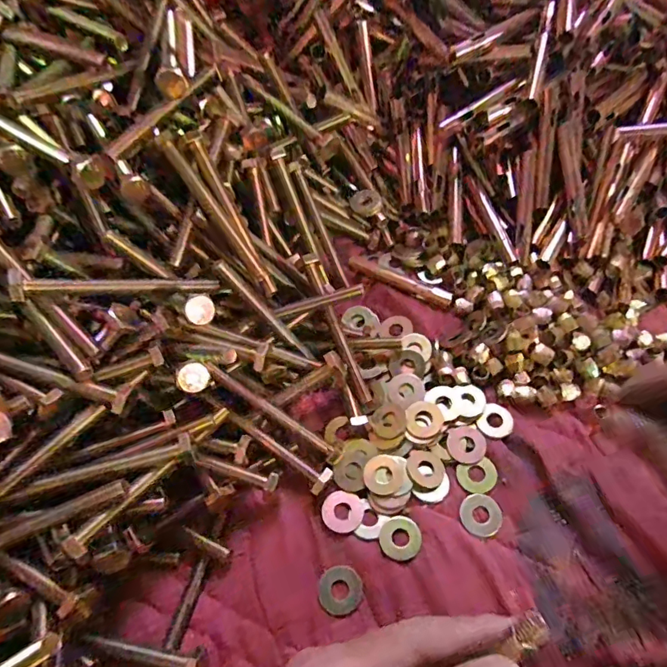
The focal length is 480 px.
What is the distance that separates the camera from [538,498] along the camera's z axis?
272 mm

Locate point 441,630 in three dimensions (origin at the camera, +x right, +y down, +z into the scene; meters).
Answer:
(0.043, 0.118, 0.176)

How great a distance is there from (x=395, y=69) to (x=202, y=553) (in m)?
0.376

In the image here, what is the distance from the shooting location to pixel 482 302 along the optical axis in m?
0.346

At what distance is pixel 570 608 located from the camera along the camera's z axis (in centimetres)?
23.9

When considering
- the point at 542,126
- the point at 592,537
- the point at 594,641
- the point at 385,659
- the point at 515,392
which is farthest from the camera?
the point at 542,126

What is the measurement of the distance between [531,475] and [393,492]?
87 millimetres

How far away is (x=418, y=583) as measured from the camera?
0.835ft

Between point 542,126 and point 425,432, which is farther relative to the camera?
point 542,126

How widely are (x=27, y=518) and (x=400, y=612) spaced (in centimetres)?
19.7

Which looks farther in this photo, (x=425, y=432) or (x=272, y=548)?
(x=425, y=432)

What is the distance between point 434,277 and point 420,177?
8.4 centimetres

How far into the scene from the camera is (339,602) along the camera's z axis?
0.826 feet

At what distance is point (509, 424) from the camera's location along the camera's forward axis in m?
0.300

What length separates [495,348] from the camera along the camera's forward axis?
0.319 meters

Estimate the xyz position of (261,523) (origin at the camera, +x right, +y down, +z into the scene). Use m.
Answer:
(-0.042, 0.113, 0.277)

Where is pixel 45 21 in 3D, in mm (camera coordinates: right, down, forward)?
(-198, -213, 367)

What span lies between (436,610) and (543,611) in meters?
0.058

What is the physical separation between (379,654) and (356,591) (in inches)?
3.22

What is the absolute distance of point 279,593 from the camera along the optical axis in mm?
254

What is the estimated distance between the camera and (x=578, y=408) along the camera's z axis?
30.3 centimetres

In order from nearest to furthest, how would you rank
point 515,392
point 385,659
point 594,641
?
point 385,659
point 594,641
point 515,392

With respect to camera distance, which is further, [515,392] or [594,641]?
[515,392]
